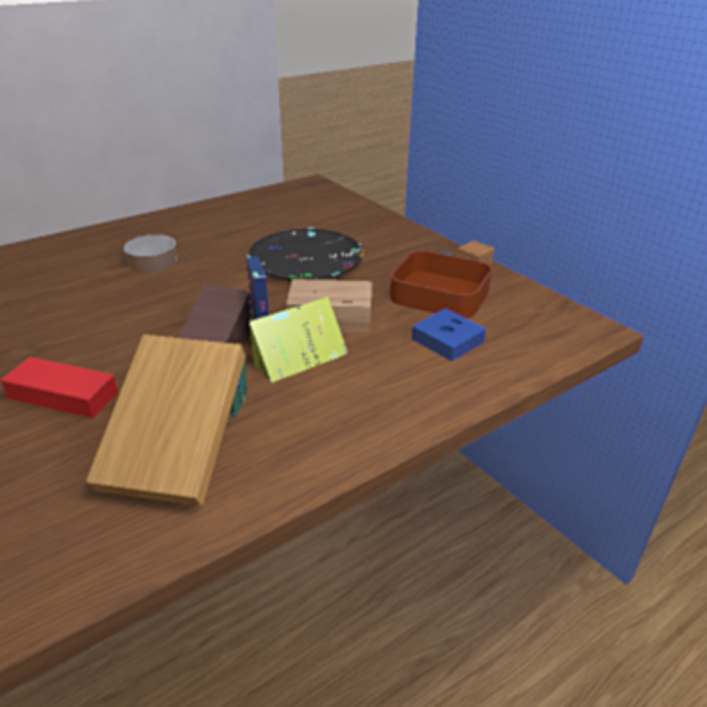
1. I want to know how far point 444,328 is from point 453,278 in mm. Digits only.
172
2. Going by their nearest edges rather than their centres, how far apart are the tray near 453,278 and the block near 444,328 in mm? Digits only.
16
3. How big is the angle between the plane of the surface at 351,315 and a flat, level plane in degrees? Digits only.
89
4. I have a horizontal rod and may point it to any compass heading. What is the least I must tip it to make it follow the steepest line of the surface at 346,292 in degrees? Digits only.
0
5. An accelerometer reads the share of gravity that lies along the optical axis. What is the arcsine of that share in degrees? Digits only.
34
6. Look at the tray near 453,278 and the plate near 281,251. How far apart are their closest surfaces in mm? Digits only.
74
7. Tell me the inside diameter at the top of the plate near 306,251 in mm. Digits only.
179
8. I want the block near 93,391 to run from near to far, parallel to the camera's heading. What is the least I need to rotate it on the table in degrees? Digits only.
73
